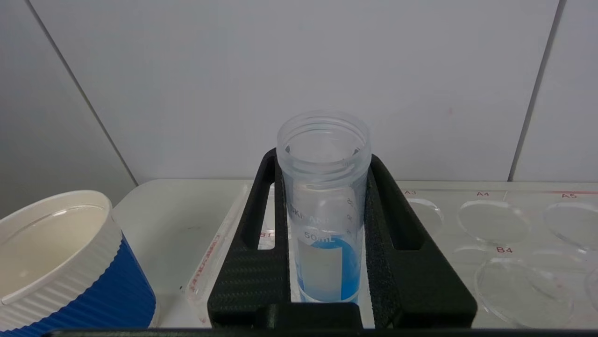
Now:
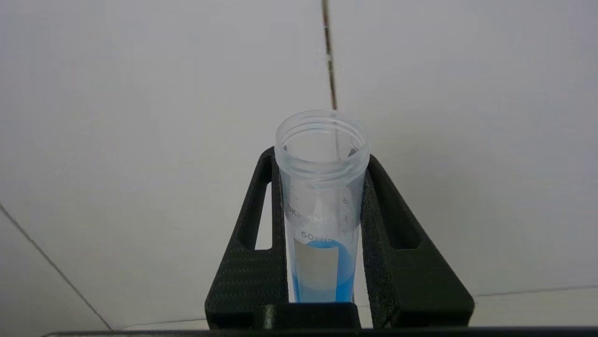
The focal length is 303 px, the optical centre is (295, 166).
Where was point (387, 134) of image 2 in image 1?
out of view
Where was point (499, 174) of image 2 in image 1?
out of view
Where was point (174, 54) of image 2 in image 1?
out of view
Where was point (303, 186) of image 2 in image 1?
moved
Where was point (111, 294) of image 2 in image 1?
[120, 118]
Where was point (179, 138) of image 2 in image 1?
out of view
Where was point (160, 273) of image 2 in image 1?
[184, 72]
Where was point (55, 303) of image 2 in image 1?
[56, 132]
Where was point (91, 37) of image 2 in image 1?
out of view
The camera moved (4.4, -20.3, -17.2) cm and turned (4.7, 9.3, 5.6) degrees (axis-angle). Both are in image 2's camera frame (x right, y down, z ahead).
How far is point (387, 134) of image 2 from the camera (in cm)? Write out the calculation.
Same point in image 1: out of view, so can't triangulate
Depth ≈ 30.0 cm
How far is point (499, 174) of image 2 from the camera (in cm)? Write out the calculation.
Same point in image 1: out of view, so can't triangulate
Depth ≈ 32.7 cm
